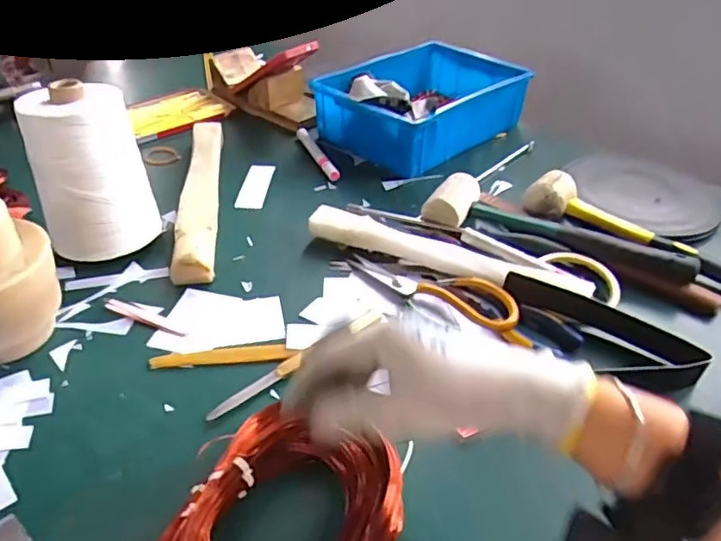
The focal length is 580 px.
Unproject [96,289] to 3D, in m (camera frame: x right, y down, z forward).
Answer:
(-0.264, 0.019, 0.583)

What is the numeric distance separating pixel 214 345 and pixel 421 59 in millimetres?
694

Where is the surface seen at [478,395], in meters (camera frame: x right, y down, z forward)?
(0.061, 0.065, 0.303)

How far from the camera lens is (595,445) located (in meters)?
0.305

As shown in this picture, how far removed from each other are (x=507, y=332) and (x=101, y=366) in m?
0.359

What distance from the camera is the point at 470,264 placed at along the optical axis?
0.588 meters

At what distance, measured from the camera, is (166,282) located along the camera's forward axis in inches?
23.20

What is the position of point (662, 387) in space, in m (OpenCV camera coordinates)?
(0.277, 0.107, 0.535)

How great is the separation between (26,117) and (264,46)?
0.673m

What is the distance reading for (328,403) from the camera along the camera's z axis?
1.097 ft

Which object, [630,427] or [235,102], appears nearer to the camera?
[630,427]

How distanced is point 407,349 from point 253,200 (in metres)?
0.451

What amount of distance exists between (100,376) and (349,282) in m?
0.246

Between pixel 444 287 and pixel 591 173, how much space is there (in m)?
0.347

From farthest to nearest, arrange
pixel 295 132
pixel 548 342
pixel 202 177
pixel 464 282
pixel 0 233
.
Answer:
pixel 295 132 > pixel 202 177 > pixel 464 282 > pixel 548 342 > pixel 0 233

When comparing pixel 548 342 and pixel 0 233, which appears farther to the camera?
pixel 548 342

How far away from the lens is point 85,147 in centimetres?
56.6

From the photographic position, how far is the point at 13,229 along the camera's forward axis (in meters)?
0.466

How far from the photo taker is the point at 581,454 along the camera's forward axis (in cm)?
31.1

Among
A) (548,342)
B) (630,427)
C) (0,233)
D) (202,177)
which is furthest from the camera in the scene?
(202,177)

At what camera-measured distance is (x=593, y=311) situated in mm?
550

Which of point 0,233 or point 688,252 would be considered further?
point 688,252

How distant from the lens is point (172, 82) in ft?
3.756
